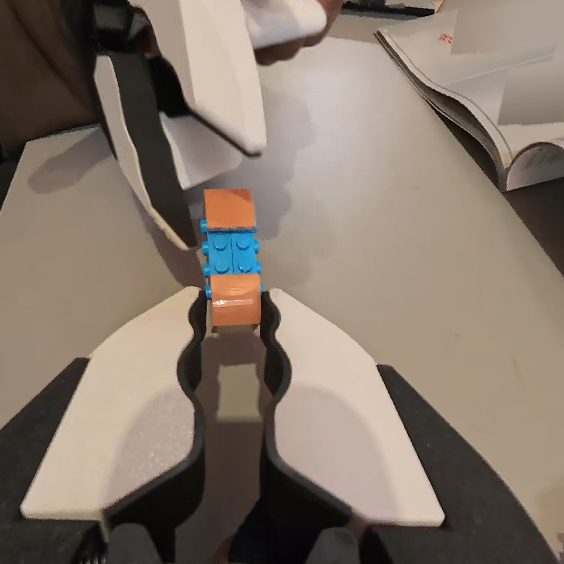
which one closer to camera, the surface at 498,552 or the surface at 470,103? The surface at 498,552
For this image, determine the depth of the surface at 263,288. 221 mm
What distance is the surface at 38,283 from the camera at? 227 mm
